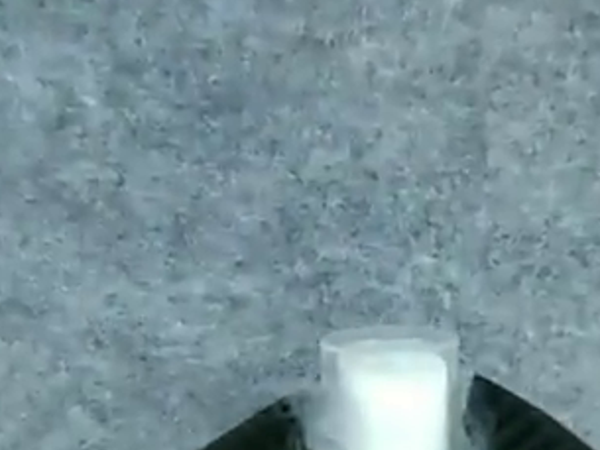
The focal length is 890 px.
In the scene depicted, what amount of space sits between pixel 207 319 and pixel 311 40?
4.6 cm

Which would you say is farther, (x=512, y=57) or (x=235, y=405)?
(x=235, y=405)

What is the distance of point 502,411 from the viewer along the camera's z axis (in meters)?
0.117

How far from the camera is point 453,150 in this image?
0.123m

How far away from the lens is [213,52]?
12.8 cm

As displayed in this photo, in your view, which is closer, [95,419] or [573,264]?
[573,264]

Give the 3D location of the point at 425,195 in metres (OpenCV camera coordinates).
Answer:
(0.018, -0.004, 0.126)

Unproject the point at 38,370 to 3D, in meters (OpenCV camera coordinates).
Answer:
(-0.042, 0.024, 0.148)

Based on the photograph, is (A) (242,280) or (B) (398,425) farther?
(A) (242,280)

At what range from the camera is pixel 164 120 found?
0.132 meters

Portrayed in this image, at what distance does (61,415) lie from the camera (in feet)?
0.490

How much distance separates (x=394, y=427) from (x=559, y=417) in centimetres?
3.2

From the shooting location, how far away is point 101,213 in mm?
139

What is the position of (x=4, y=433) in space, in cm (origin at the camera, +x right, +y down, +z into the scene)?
(-4.9, 3.5, 15.3)

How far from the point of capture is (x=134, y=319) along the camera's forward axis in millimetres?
142

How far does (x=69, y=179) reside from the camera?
138 millimetres

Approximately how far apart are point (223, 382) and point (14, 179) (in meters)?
0.044

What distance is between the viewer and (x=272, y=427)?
0.403 feet
